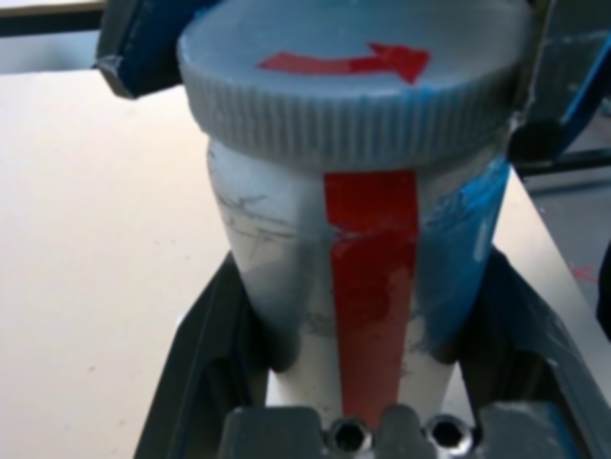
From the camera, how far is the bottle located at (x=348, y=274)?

Depth: 70 mm.

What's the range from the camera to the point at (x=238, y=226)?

Depth: 75 mm.

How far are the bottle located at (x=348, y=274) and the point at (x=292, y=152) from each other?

It comes to 22 mm.

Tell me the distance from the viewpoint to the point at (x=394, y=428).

Maybe 61 mm.

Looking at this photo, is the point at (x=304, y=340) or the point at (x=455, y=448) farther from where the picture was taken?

the point at (x=304, y=340)

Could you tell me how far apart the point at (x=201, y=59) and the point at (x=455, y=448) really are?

It's about 64 mm.

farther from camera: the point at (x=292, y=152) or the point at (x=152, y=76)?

It's the point at (x=152, y=76).

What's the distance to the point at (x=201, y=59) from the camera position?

Roughly 62 mm.

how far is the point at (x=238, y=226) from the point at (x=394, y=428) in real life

Around 39 mm, point to point.

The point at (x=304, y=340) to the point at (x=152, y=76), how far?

The distance is about 57 mm.

